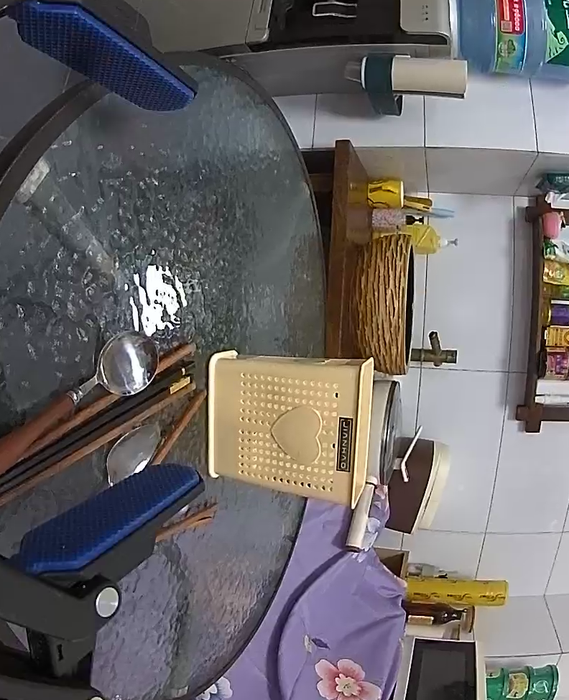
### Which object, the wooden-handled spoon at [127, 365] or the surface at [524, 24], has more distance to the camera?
the surface at [524, 24]

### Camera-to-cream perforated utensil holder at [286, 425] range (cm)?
The camera is 41.5 cm from the cream perforated utensil holder at [286, 425].

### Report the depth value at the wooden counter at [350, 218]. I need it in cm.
Close to 105.4 cm.

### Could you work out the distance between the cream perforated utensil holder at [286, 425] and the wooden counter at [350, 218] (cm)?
The distance is about 77.0 cm.

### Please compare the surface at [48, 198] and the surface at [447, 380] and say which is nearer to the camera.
The surface at [48, 198], I think.

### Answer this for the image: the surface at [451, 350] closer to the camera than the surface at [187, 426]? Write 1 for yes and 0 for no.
0

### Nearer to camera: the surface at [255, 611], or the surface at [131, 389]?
The surface at [131, 389] sits closer.

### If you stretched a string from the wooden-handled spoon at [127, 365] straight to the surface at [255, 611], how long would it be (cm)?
Best guess: 50.9 cm.

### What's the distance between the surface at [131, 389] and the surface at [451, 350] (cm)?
Around 118.6 cm.

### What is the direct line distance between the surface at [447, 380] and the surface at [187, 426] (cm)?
About 116.9 cm apart.

